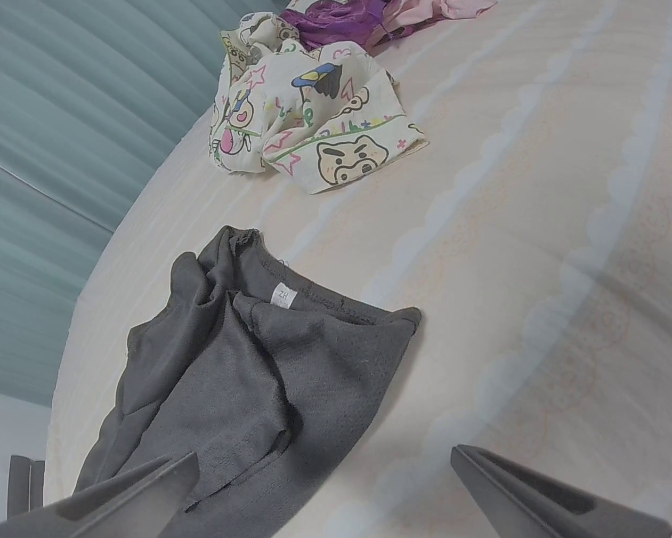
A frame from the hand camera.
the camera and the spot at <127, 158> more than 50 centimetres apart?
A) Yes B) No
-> A)
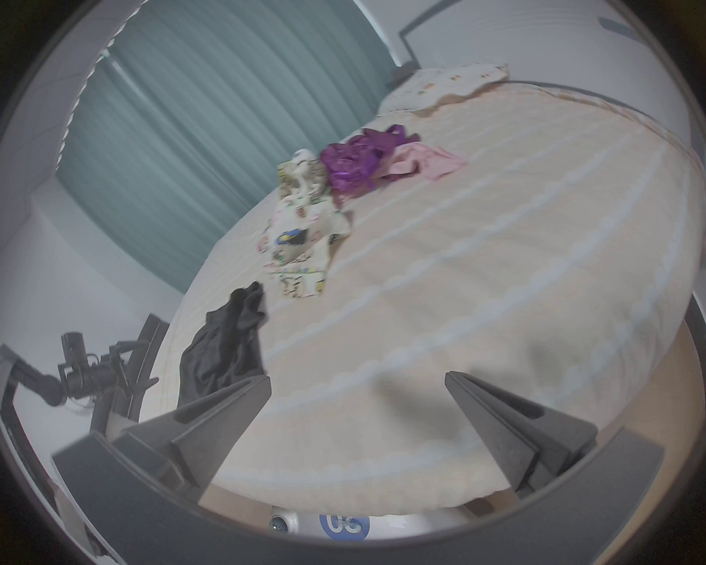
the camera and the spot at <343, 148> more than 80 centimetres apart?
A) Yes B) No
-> B)
